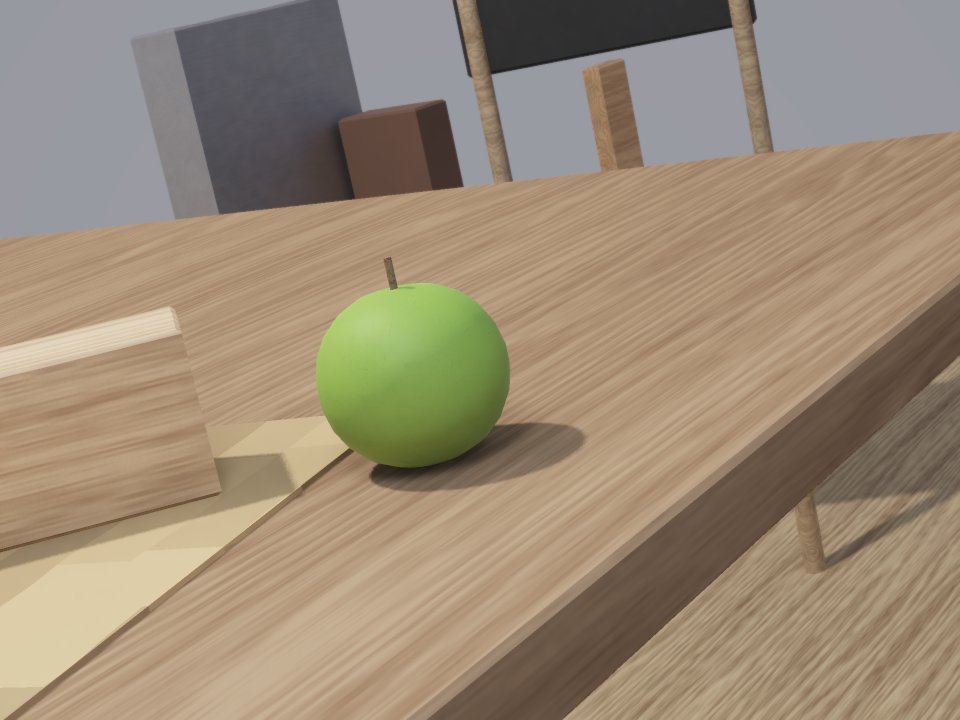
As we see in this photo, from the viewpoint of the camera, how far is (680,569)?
45.9 cm

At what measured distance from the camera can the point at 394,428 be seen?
1.699 feet

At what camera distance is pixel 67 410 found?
1.761ft

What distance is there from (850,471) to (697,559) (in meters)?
2.13

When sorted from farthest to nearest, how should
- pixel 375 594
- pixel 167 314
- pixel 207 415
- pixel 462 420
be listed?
pixel 207 415 > pixel 167 314 > pixel 462 420 > pixel 375 594

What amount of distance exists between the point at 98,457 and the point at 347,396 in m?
0.09

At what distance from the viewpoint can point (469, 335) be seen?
1.713 ft

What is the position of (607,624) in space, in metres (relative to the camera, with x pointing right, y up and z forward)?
(0.032, -0.066, 0.428)

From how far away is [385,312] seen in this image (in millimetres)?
522

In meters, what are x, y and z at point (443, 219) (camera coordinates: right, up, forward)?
(-0.022, 0.085, 1.036)

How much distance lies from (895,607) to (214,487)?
1.62 meters

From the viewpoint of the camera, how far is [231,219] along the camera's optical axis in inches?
49.11

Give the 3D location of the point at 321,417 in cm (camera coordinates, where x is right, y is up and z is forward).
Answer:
(-5.7, -2.1, 62.4)

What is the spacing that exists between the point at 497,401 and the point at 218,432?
0.479 feet

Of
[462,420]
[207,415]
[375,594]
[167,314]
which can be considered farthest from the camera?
[207,415]

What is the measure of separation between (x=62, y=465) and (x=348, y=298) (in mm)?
324

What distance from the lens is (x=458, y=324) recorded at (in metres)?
0.52

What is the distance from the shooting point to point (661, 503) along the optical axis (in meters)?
0.46

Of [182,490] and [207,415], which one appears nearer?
[182,490]

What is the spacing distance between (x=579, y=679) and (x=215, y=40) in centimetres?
217.0

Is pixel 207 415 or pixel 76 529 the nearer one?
pixel 76 529

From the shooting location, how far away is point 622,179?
1.04 meters
